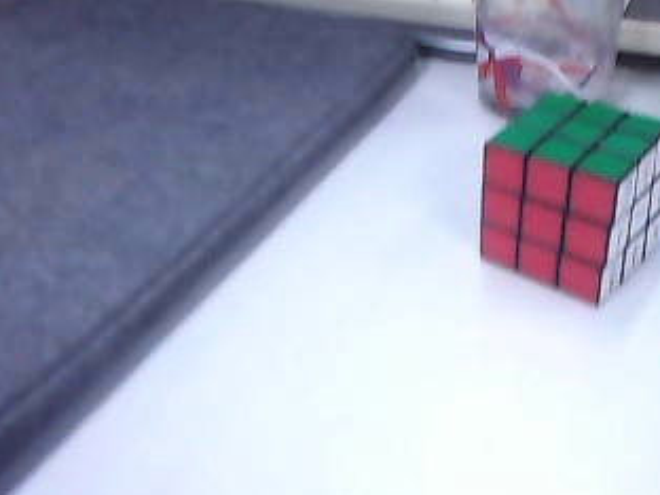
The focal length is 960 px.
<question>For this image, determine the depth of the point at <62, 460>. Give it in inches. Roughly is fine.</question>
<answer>It's about 13 inches away.</answer>
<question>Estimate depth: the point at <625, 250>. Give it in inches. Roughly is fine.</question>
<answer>The depth is 14 inches.</answer>
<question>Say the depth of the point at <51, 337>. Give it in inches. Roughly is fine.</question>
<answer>I'd estimate 13 inches.</answer>
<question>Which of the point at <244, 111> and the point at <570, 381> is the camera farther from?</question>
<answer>My answer is the point at <244, 111>.</answer>
